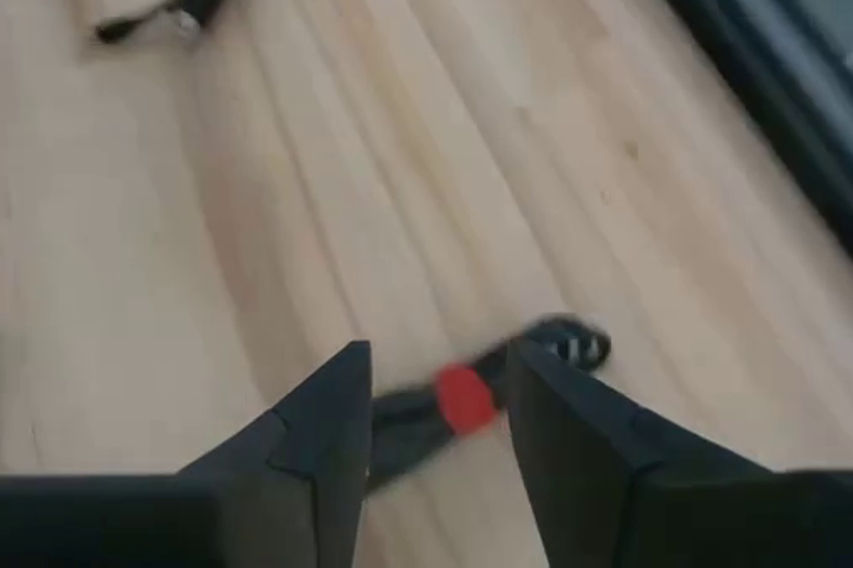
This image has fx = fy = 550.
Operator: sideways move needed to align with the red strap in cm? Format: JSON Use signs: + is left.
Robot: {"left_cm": -1.8}
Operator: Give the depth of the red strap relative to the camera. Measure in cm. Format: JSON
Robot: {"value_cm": 20.9}
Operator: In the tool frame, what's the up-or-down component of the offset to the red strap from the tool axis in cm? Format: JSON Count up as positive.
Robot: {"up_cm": -6.4}
